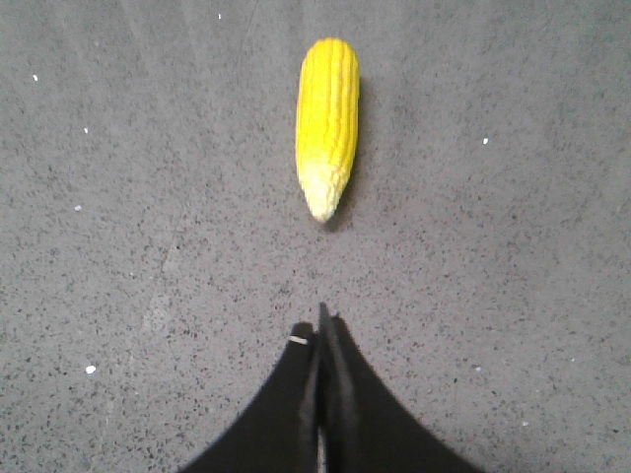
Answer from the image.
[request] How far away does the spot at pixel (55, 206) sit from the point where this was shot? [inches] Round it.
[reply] 14 inches
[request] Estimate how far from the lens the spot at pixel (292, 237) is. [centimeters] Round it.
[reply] 34 centimeters
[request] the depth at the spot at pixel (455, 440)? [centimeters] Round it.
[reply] 25 centimeters
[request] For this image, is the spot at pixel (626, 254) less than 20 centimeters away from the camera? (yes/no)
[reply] No
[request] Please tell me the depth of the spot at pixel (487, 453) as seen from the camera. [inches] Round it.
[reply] 10 inches
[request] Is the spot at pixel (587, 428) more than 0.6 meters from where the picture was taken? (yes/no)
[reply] No
